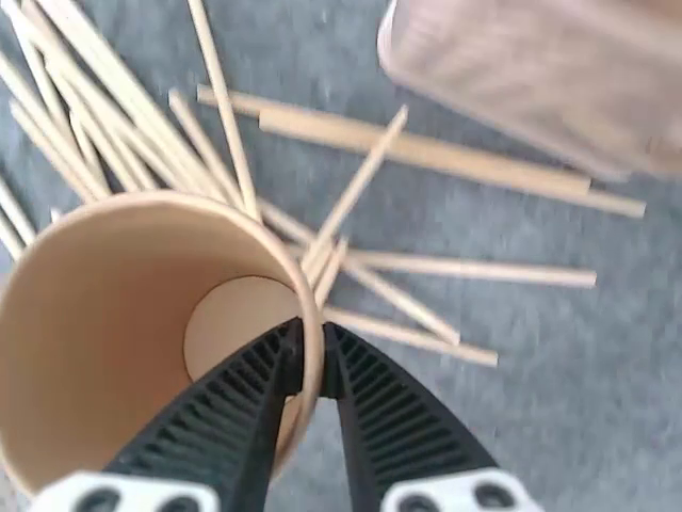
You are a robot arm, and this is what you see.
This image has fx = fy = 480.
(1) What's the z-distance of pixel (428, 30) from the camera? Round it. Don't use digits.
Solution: fourteen centimetres
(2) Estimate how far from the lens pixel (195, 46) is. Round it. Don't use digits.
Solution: twenty-three centimetres
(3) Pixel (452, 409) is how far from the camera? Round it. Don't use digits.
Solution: twenty-seven centimetres
